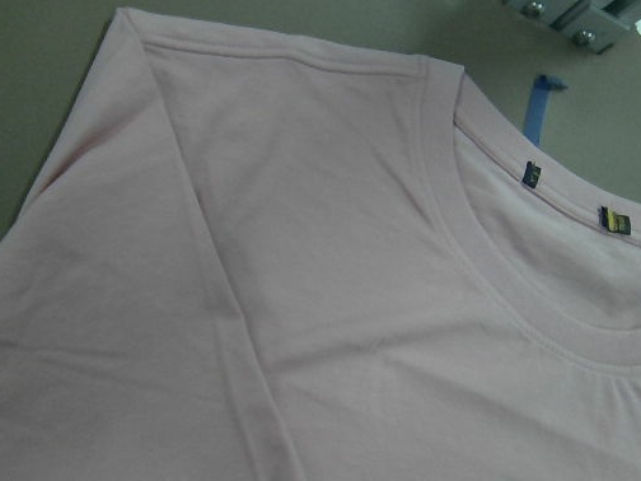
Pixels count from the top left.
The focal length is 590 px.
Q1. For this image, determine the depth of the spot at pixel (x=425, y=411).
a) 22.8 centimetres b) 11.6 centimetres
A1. a

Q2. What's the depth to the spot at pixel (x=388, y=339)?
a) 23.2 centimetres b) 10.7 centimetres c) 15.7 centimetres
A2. a

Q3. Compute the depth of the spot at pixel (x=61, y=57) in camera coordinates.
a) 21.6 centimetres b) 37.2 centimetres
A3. a

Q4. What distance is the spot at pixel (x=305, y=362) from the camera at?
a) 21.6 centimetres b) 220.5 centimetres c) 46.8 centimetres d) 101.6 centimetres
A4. a

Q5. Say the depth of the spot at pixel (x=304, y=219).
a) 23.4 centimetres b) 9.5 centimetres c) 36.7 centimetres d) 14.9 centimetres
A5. a

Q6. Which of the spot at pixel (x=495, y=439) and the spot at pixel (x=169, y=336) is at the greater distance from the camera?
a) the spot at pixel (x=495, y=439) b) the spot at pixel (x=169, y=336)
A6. a

